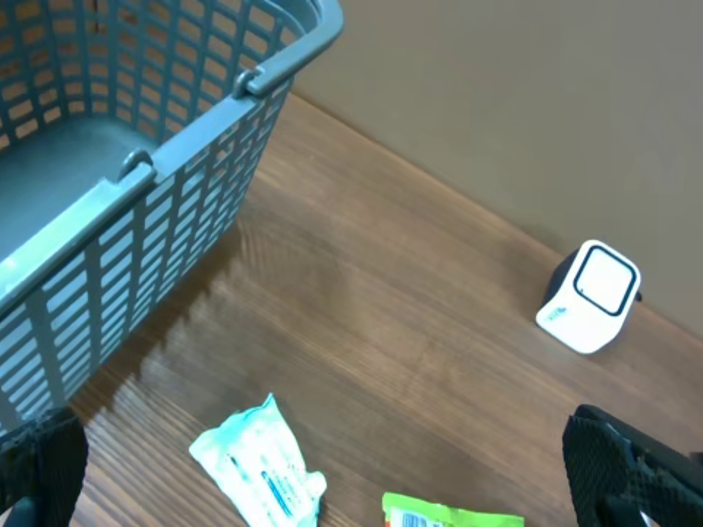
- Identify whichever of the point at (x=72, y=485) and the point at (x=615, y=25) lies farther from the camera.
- The point at (x=615, y=25).
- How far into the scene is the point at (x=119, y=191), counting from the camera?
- 20.2 cm.
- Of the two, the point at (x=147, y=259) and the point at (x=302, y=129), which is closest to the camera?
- The point at (x=147, y=259).
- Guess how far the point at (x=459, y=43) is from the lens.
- 61.5 cm.
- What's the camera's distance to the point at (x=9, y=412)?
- 27.0 cm.
